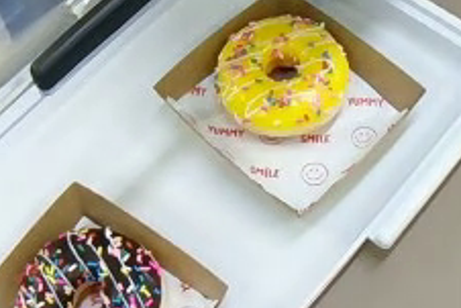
In the depth comparison of the sprinkled donut seen at x=90, y=288 and the yellow donut seen at x=282, y=68, the closer one is the sprinkled donut.
From the image, the width of the yellow donut seen at x=282, y=68 is estimated at 90 millimetres.
